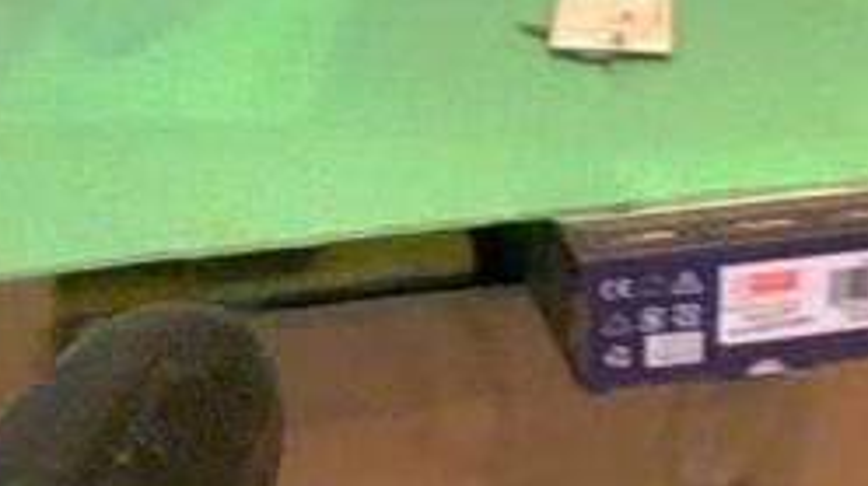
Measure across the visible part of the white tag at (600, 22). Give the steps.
True size ≈ 5.2 cm
Endpoints: (551, 22), (673, 22)
Size in the image = 673 − 551 = 122 px
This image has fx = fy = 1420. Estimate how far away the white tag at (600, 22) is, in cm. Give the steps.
Distance = focal length × true size ÷ size in the image = 1420 × 5.2 ÷ 122 = 60.5 cm
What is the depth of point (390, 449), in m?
0.55
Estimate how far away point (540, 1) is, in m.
0.62
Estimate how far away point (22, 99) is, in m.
0.54
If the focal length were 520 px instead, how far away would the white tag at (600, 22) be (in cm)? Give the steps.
Distance = focal length × true size ÷ size in the image = 520 × 5.2 ÷ 122 = 22.2 cm
